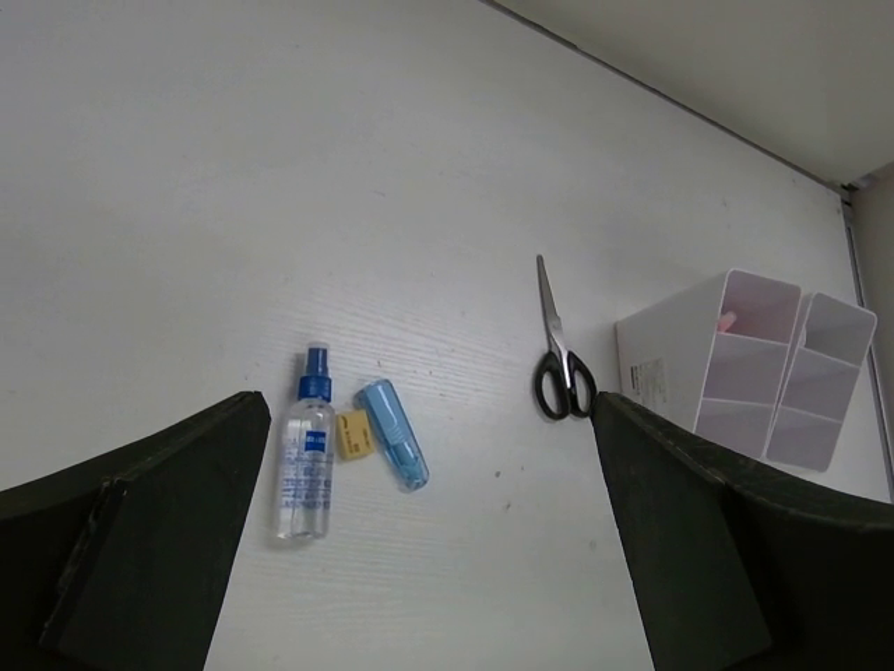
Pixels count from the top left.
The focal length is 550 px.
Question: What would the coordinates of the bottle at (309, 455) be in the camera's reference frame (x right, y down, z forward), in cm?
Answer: (-9.1, 7.2, 35.2)

